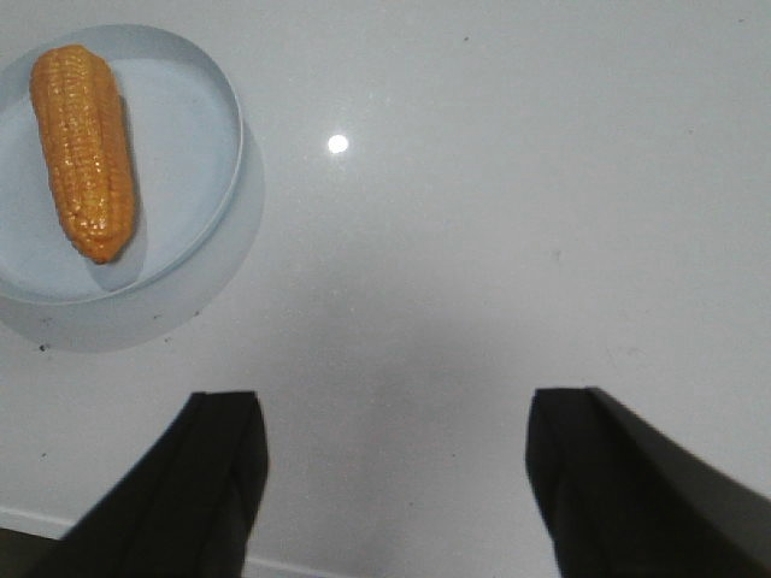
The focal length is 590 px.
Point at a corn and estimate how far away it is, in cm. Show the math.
Pixel: (74, 89)
Edges: (65, 47), (110, 260)
Size in the image = √((110 − 65)² + (260 − 47)²) = 218 px
Physical size ≈ 12.8 cm
Distance = focal length × physical size ÷ size in the image = 590 × 12.8 ÷ 218 = 34.6 cm
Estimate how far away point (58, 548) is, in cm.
7.3
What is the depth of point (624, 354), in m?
0.30
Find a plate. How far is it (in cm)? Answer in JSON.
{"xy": [183, 111], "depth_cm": 37.3}
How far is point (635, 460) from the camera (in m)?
0.09
